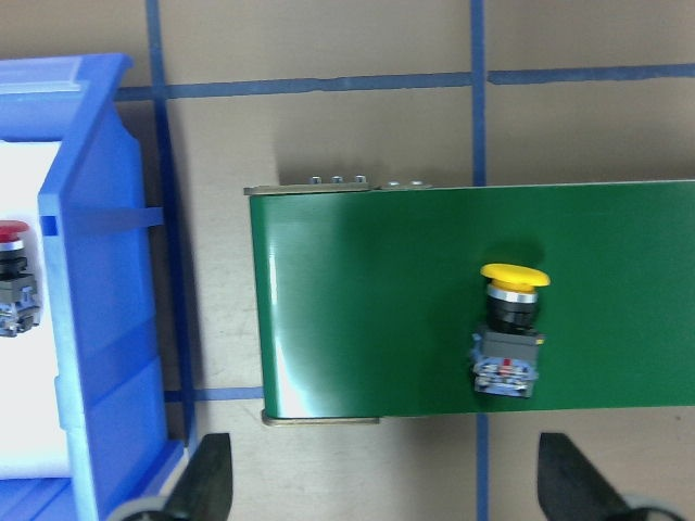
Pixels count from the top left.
checking depth order, the point at (401, 403) or the point at (70, 368) nearer the camera? -> The point at (70, 368)
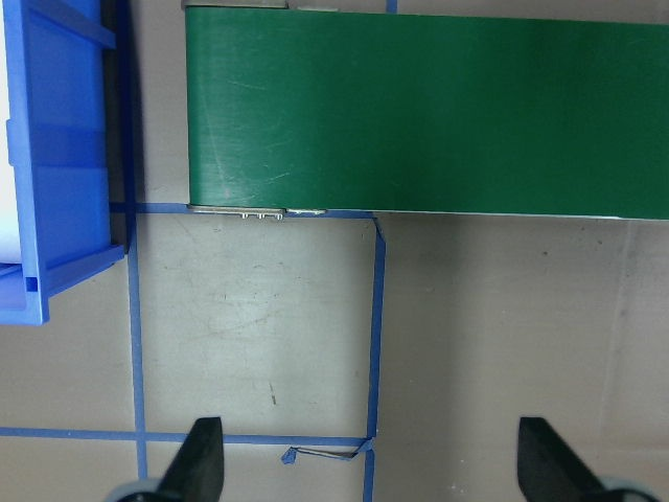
checking depth order, the point at (505, 163) or the point at (300, 302) nearer the camera? -> The point at (505, 163)
